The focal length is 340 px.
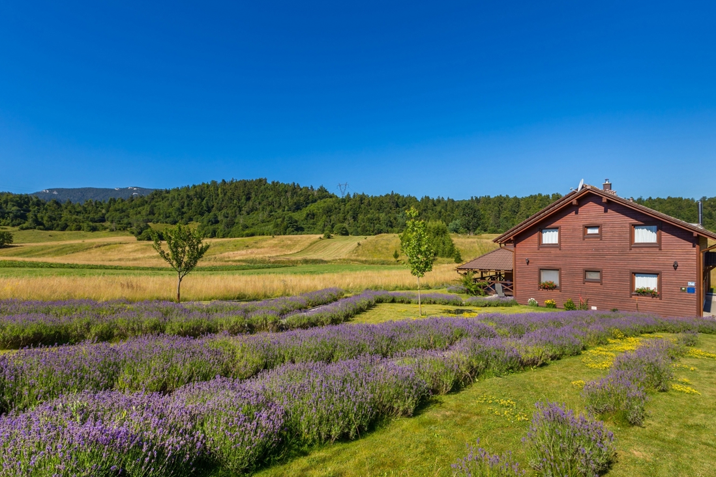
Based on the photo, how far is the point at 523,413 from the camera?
511cm

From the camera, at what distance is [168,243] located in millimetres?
17168

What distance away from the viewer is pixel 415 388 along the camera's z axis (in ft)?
17.7

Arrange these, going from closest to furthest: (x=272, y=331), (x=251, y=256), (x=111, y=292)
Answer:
1. (x=272, y=331)
2. (x=111, y=292)
3. (x=251, y=256)

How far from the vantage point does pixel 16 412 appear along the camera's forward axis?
14.5ft

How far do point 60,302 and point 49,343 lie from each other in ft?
17.7

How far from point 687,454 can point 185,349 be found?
7.90 metres

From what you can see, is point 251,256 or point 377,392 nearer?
point 377,392

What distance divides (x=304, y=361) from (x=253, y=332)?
6155 mm

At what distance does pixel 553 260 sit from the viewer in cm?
2050

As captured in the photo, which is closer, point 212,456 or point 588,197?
point 212,456

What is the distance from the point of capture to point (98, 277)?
71.7 ft

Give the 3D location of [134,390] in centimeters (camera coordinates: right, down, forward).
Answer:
(-353, 241, 546)

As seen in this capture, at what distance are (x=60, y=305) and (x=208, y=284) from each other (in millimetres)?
8967

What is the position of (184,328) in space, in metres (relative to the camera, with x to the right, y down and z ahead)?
(-5.71, 2.99, 11.37)

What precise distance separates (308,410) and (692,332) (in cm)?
1457

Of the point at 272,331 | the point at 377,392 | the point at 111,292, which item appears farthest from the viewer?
the point at 111,292

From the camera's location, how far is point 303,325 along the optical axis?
1301cm

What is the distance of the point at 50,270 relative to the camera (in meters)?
36.9

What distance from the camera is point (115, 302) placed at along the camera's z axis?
15.5 metres

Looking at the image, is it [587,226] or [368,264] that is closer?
[587,226]

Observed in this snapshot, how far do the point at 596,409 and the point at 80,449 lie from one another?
6.47 meters

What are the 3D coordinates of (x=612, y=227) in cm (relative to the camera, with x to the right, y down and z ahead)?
(1411, -56, 1830)
